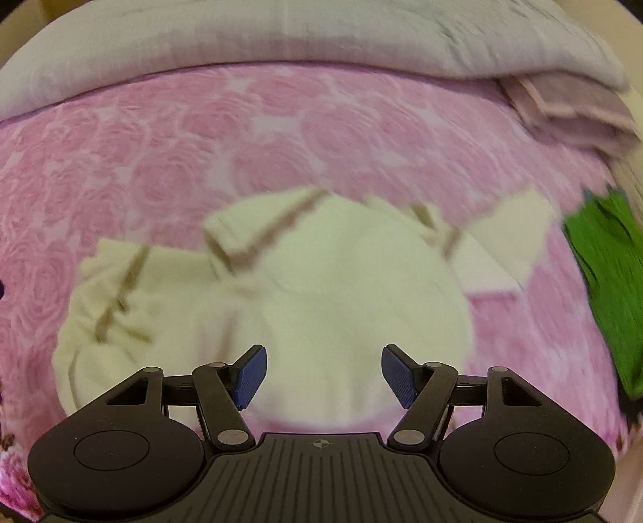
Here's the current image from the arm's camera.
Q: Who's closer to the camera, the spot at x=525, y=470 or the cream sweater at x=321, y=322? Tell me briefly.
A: The spot at x=525, y=470 is closer to the camera.
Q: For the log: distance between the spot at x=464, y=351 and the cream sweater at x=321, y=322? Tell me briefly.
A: I'd say 132 mm.
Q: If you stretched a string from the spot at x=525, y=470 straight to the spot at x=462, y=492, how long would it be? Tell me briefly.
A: 15 mm
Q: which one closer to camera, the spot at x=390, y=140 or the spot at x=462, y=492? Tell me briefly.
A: The nearer one is the spot at x=462, y=492.
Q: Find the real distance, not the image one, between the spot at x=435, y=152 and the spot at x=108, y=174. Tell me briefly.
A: Close to 522 mm.
